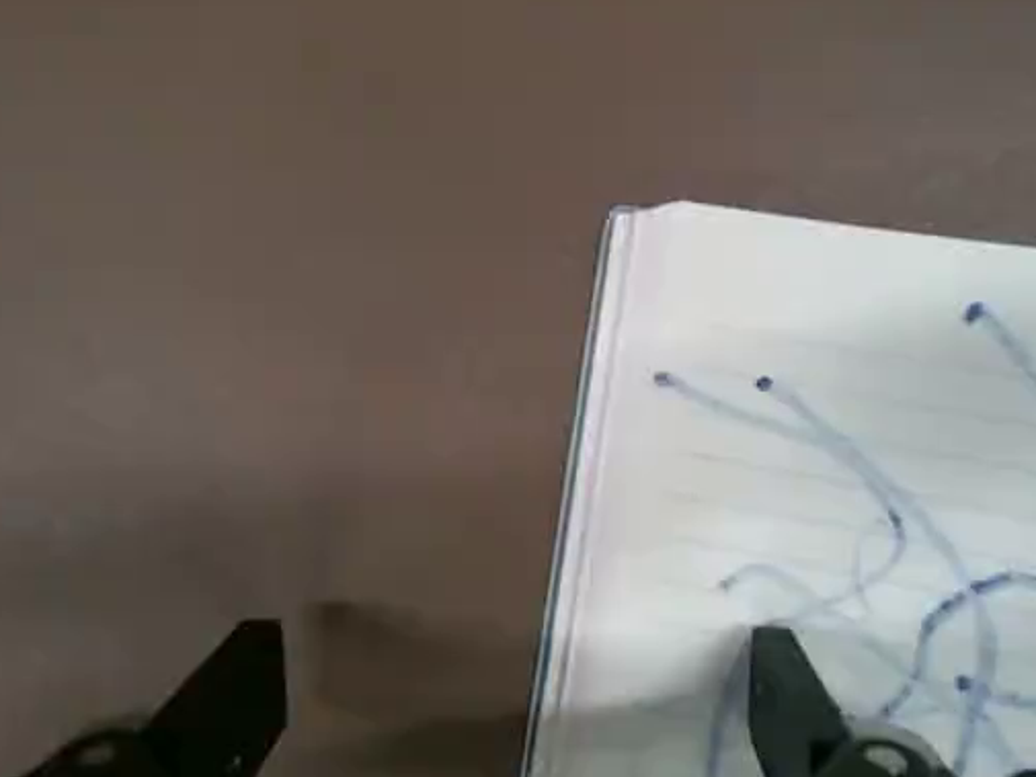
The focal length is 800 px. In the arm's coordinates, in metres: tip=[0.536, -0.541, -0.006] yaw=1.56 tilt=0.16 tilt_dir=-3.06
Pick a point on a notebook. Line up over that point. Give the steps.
Notebook: pixel (926, 454)
Where the gripper would land: (521, 636)
Error right in the image ≈ 0.074 m
Error up in the image ≈ 0.037 m
Image right, in the arm's axes = (cos(yaw), sin(yaw)) = (cos(1.56), sin(1.56)) = (0.011, 1.000)
Image up, in the arm's axes = (-sin(yaw), cos(yaw)) = (-1.000, 0.011)
Move = error right * image right + error up * image up = 0.074 * (0.011, 1.000) + 0.037 * (-1.000, 0.011) = (-0.036, 0.074) m
Goal = tip + move = (0.536, -0.541) + (-0.036, 0.074) = (0.500, -0.467) m
Distance to move = sqrt((-0.036)^2 + 0.074^2) = 0.082 m
Lined up before the move (within 0.02 m)? 0.082 >= 0.02, so no
